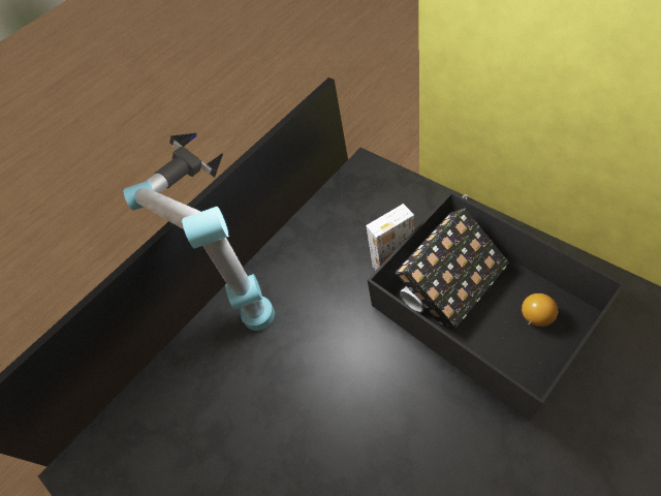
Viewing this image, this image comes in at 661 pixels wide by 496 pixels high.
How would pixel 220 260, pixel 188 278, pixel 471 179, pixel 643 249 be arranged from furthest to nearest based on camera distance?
pixel 471 179 > pixel 643 249 > pixel 188 278 > pixel 220 260

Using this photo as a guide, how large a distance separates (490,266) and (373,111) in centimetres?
200.6

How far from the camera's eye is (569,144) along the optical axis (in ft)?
4.353

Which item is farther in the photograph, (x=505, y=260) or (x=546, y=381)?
(x=505, y=260)

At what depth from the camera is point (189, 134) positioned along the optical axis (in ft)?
4.439

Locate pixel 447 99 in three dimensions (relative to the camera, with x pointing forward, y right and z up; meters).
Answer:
(1.503, 0.366, 0.463)

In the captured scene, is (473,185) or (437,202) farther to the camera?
(473,185)

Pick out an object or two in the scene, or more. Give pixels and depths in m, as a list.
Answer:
- box [452,268]: 1.024 m

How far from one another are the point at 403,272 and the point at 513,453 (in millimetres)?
399

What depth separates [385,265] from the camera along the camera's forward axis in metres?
1.041

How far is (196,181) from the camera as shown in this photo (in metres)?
2.766

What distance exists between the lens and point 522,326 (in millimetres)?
1035

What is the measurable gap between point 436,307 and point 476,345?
12.4 centimetres

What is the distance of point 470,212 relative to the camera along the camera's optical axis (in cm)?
111.2

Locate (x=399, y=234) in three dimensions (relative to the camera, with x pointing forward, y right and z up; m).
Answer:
(1.058, 0.151, 0.031)

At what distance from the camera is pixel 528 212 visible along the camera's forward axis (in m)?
1.632

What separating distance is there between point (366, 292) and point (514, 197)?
773mm

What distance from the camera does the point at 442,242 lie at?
3.353 feet
